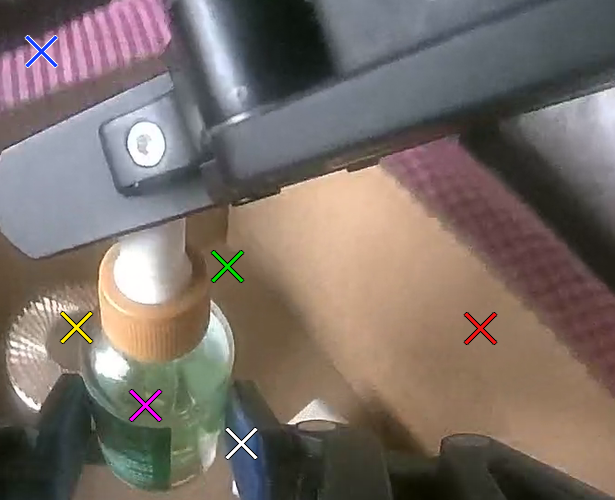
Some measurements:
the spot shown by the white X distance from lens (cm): 11.8
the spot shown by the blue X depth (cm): 36.2
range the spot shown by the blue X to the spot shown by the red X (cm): 30.2
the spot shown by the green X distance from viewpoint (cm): 28.7
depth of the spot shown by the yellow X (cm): 21.2
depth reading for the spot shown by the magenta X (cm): 12.1
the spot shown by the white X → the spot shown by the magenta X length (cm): 1.9
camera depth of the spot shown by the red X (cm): 17.3
